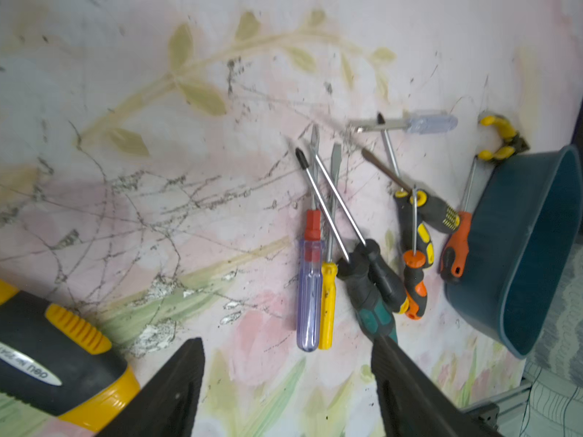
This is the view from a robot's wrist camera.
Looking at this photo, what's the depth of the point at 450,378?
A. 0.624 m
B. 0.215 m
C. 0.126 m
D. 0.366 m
D
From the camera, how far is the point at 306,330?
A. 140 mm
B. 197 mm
B
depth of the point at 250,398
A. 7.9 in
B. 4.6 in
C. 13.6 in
A
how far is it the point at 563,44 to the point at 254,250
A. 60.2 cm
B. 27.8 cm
A
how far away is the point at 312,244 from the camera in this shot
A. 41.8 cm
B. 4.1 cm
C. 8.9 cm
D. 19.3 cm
D
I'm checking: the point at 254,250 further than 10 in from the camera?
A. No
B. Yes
A
